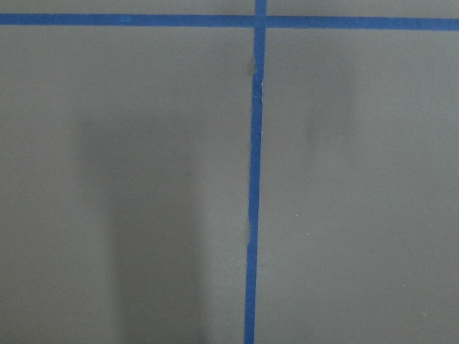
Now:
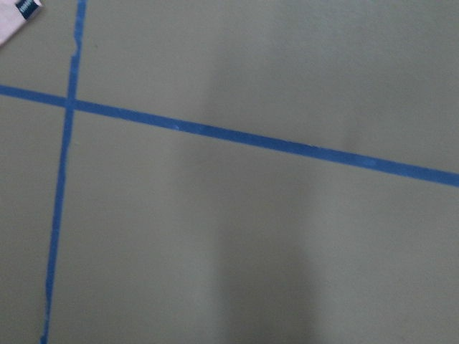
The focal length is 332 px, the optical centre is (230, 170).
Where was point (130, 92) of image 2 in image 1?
out of view
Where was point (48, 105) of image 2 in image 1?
out of view
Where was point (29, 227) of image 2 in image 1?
out of view
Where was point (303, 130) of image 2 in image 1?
out of view
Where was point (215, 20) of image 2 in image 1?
out of view
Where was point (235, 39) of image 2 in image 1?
out of view
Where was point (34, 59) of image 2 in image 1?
out of view
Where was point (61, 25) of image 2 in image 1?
out of view
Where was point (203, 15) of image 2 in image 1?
out of view
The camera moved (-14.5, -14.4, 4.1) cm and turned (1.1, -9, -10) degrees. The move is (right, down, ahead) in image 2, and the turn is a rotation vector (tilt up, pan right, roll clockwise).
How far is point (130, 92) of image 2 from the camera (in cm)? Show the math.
In image 1: out of view, so can't triangulate
Depth ≈ 30.6 cm
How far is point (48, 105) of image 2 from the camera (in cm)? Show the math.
In image 1: out of view, so can't triangulate
Depth ≈ 32.7 cm
